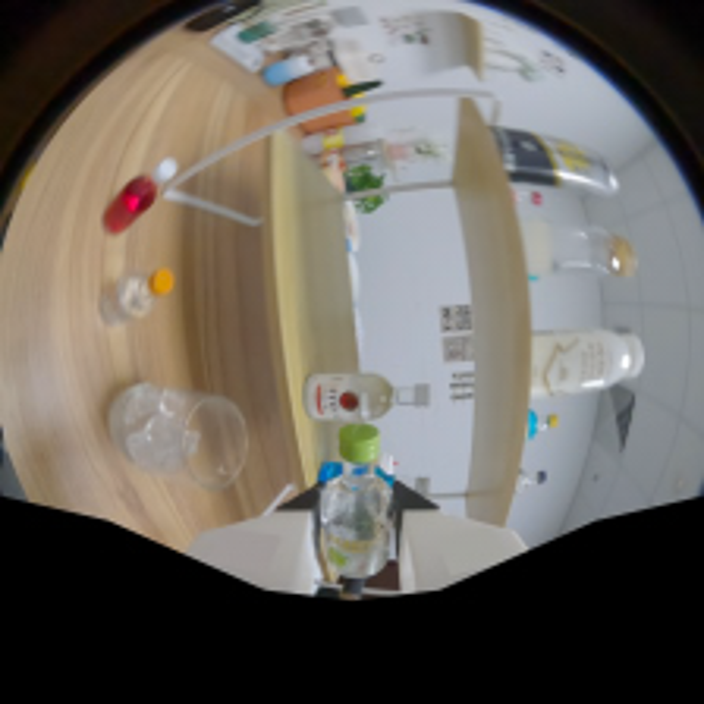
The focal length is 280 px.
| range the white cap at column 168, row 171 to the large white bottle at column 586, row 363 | 34.6 cm |
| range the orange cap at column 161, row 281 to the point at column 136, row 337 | 10.7 cm |
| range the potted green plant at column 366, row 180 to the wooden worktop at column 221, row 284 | 117.6 cm |
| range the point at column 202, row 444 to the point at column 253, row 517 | 24.3 cm |
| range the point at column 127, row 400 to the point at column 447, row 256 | 198.8 cm |
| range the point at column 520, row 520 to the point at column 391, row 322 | 230.5 cm |
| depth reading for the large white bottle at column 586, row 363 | 14.7 cm |
